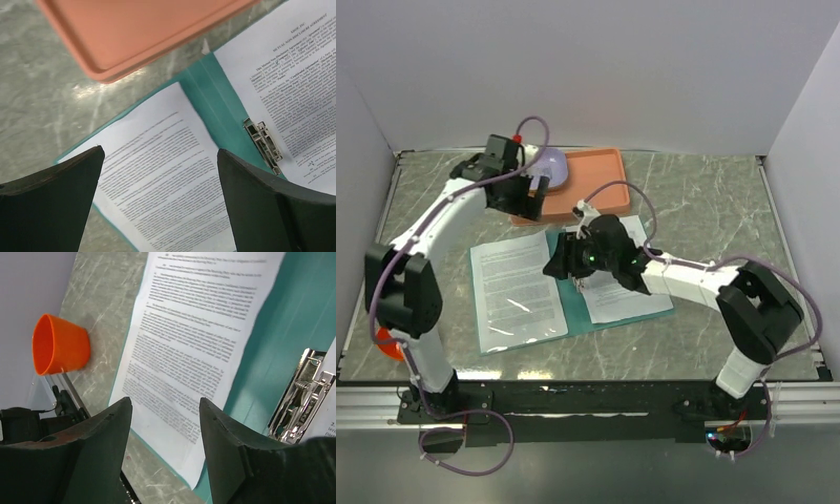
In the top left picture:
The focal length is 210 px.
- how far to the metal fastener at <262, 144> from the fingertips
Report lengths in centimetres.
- About 20.6 centimetres
